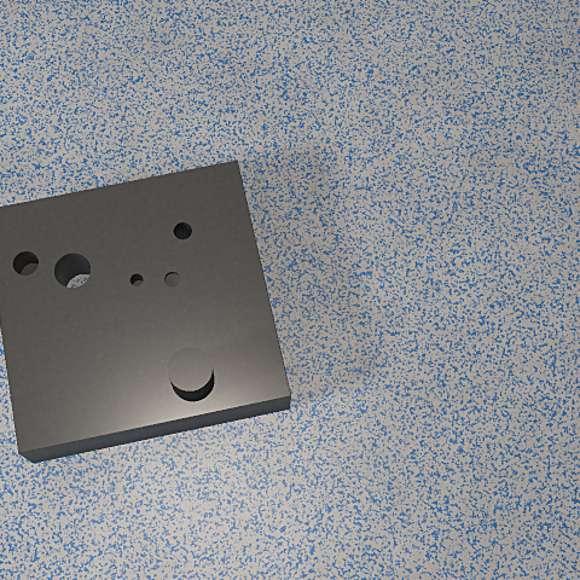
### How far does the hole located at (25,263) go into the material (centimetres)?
About 2.3 cm.

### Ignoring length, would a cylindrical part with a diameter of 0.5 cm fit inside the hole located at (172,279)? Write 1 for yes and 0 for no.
1

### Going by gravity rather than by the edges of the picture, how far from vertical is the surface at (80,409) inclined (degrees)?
About 90 deg.

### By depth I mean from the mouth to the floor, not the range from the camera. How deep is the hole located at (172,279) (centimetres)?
About 0.4 cm.

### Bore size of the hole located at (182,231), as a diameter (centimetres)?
About 1.2 cm.

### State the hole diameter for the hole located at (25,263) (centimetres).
About 1.6 cm.

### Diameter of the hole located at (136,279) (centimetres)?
About 0.8 cm.

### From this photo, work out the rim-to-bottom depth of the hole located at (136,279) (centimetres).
About 1.4 cm.

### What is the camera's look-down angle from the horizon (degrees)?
About 72 deg.

